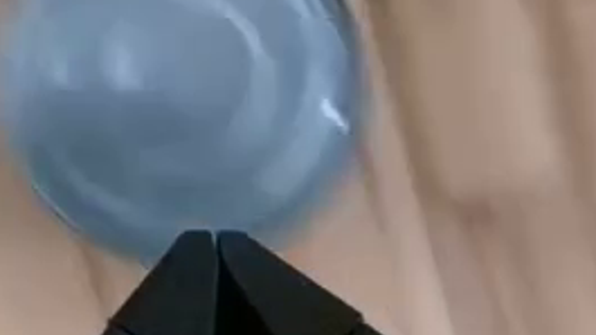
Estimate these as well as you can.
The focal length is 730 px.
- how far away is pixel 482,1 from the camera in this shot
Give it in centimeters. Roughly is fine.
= 22
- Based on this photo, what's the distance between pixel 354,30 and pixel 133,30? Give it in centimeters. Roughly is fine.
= 6
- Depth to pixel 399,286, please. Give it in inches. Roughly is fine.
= 8
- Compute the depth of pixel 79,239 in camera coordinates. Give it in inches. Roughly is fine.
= 7
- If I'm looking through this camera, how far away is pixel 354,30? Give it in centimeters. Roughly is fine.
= 21
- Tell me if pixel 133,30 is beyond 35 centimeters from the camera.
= no
